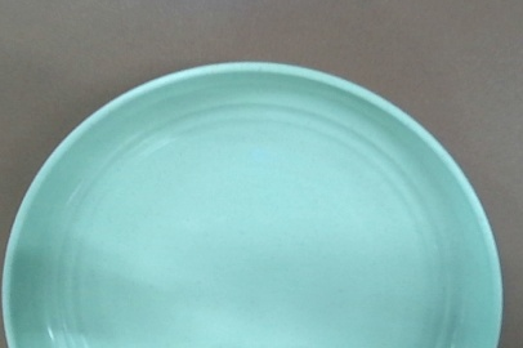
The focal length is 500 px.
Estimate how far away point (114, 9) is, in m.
0.199
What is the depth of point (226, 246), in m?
0.212
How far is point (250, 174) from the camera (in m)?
0.205
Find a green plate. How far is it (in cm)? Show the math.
Position in the image: (247, 223)
Edges: (7, 256), (498, 265)
Size in pixels = sqrt((498 - 7)^2 + (265 - 256)^2) = 491 px
Real size ≈ 18.9 cm
Distance from the camera = focal length * real size / size in pixels = 500 * 18.9 / 491 = 19.2 cm
